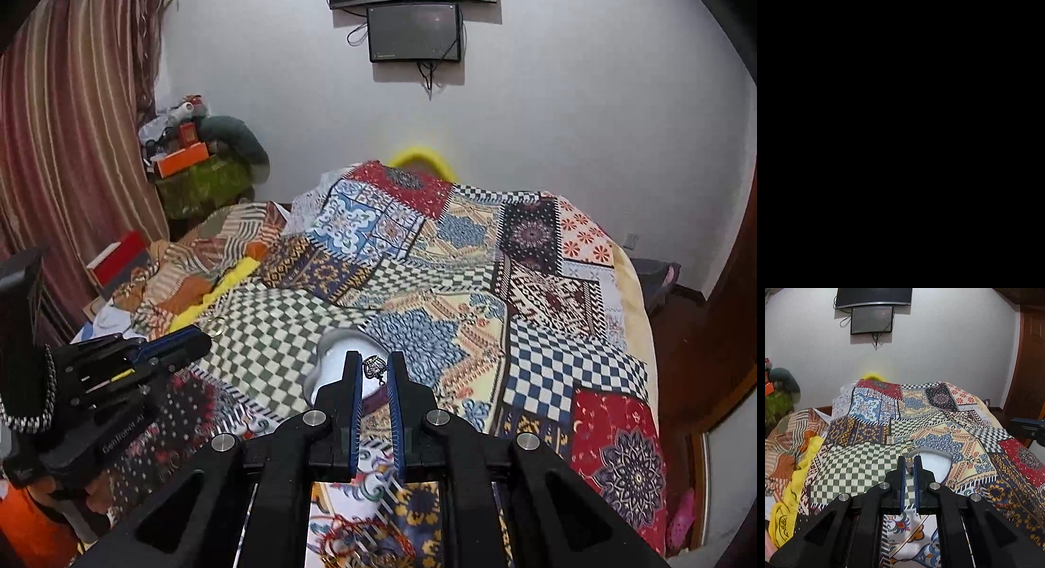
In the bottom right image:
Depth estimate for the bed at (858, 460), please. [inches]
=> Approx. 11.3 inches.
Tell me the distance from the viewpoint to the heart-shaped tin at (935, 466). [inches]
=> Approx. 10.3 inches.
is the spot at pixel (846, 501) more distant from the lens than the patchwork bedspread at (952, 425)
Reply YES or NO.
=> NO.
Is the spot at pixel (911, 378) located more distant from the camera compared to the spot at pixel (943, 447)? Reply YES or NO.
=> YES.
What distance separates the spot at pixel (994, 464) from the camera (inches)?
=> Approx. 9.9 inches.
